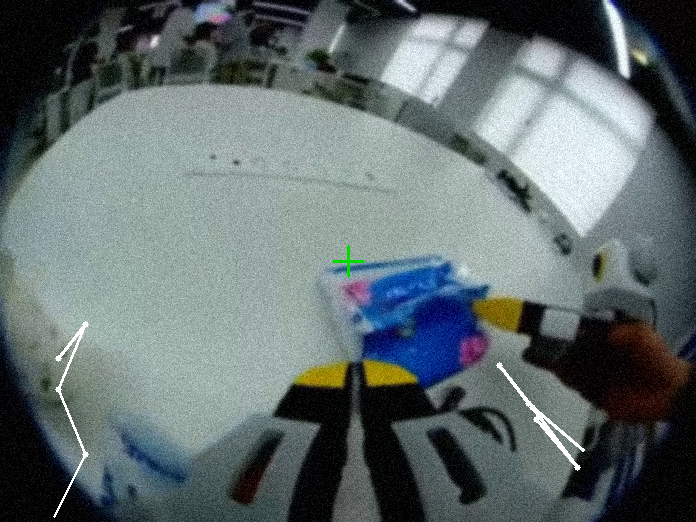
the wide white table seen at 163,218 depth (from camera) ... 149mm
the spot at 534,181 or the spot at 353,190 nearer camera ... the spot at 353,190
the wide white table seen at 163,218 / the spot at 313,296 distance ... 155mm
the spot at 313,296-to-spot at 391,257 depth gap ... 68mm
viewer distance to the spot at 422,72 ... 2706mm
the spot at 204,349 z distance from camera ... 110mm
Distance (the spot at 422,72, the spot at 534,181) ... 2574mm
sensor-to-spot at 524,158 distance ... 1744mm
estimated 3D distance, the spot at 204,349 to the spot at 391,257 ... 191mm
